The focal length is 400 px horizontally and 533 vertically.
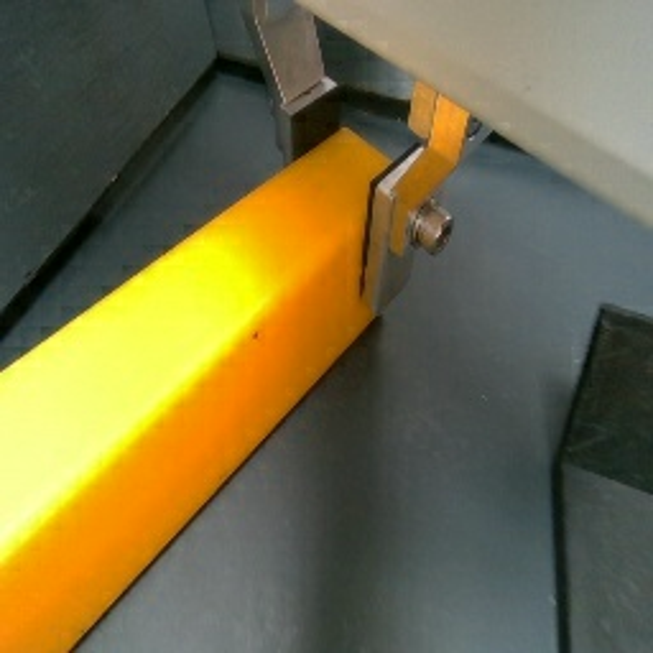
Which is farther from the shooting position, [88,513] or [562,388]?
[562,388]

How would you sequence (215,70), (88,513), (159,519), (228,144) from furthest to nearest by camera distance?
(215,70)
(228,144)
(159,519)
(88,513)

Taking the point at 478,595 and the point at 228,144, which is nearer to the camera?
the point at 478,595

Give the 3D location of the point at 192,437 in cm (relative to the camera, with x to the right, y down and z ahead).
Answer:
(-3.3, 2.2, 10.6)

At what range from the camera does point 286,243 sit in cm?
11.2

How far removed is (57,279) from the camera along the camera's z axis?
0.171 metres

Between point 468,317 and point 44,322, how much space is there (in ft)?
0.574

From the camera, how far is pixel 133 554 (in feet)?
0.358

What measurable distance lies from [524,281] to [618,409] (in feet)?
0.214

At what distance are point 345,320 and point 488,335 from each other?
68mm

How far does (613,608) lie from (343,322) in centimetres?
9.9

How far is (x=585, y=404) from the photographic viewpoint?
0.128 m

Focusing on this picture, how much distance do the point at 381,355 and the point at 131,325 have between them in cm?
9.3

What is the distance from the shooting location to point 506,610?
0.116 m

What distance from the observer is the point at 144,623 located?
11.2 centimetres

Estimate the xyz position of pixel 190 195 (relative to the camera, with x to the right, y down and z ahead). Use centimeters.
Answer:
(-6.5, -5.1, 20.1)

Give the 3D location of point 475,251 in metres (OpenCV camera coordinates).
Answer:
(0.075, -0.028, 0.190)

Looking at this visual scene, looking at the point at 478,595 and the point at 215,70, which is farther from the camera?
the point at 215,70

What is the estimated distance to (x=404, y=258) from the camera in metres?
0.131

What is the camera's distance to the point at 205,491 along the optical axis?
0.403 feet

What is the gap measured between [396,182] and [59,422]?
0.307 ft

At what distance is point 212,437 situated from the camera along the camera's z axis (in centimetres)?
11.2

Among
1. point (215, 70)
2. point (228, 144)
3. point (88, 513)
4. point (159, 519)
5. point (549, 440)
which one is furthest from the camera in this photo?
point (215, 70)
